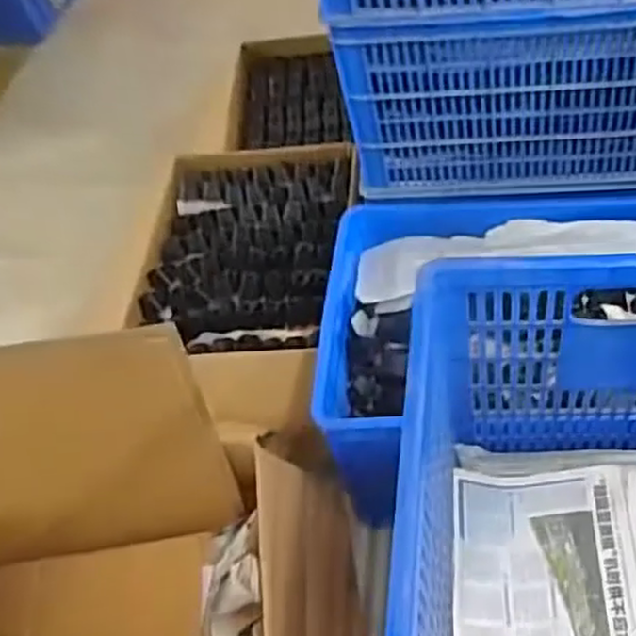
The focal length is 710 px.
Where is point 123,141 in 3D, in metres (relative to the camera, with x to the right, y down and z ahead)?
(-0.486, -0.452, 2.196)

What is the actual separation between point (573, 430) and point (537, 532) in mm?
154

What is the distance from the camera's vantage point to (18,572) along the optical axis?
1104mm

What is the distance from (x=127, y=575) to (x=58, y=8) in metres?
2.032

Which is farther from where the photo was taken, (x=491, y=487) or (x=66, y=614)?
(x=66, y=614)

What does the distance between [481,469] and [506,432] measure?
0.208 feet

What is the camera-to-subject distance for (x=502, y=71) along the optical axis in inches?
45.41

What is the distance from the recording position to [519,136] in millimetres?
1222

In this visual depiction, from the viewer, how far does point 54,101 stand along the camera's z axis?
7.839 ft

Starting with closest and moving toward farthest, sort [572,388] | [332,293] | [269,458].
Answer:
[572,388]
[269,458]
[332,293]

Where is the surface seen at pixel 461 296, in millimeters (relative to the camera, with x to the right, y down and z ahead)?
(162, -21, 778)

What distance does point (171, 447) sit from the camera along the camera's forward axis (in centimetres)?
116.5

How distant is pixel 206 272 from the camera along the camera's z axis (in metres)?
1.448

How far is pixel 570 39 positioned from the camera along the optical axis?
1086 mm

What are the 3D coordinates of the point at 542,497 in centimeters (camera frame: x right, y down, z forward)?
(30.9, 24.9, 91.5)

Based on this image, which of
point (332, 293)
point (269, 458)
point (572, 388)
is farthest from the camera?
point (332, 293)

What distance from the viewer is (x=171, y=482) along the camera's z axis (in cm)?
116.1

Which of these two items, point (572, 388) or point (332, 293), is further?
point (332, 293)

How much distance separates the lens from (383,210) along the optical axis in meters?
1.313

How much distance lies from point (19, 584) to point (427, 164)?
2.974 ft

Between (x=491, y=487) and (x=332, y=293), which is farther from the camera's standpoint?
(x=332, y=293)

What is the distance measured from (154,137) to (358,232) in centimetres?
107.0

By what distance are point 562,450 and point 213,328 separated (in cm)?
69.6
